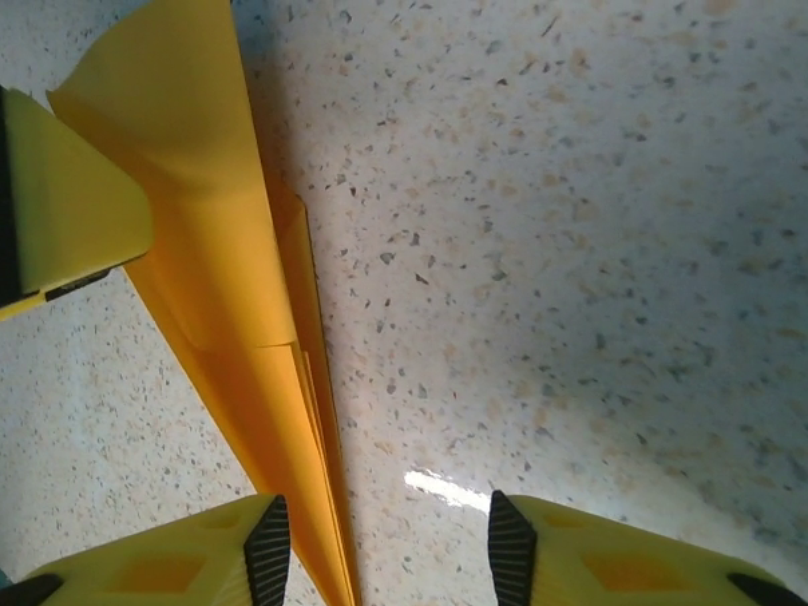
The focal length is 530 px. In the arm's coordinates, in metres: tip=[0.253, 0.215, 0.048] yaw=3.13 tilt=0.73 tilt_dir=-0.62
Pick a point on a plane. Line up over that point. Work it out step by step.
Plane: pixel (213, 254)
Going straight down, the gripper lands at: (489, 459)
Error right in the image ≈ -0.078 m
Error up in the image ≈ 0.052 m
Image right, in the arm's axes = (cos(yaw), sin(yaw)) = (cos(3.13), sin(3.13)) = (-1.000, 0.012)
Image up, in the arm's axes = (-sin(yaw), cos(yaw)) = (-0.012, -1.000)
Move = error right · image right + error up · image up = -0.078 · (-1.000, 0.012) + 0.052 · (-0.012, -1.000) = (0.077, -0.053) m
Target = tip + move = (0.253, 0.215) + (0.077, -0.053) = (0.330, 0.162) m
Length of the move = √(0.077² + (-0.053)²) = 0.093 m
Lined up to begin with (within 0.02 m)? 0.093 ≥ 0.02, so no
